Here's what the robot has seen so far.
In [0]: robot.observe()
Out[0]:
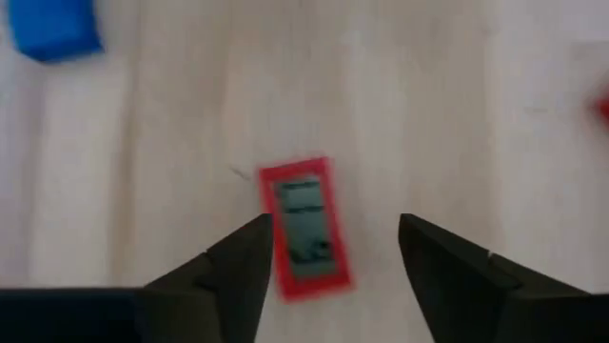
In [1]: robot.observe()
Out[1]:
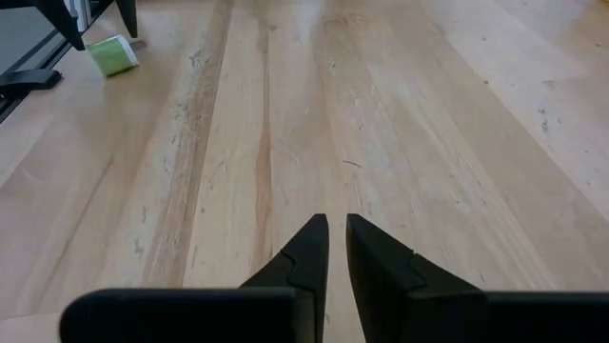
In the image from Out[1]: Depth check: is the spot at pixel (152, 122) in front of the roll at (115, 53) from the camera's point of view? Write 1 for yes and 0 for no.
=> 1
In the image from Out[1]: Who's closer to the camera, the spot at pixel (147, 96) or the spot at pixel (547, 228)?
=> spot at pixel (547, 228)
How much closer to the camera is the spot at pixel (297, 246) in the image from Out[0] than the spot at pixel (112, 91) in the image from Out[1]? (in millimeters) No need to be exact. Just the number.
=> 147
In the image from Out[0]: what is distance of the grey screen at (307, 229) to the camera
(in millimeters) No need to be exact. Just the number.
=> 144
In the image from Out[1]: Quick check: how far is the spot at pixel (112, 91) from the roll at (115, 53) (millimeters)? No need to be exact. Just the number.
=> 41
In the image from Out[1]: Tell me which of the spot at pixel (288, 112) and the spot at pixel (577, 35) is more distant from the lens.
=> spot at pixel (577, 35)
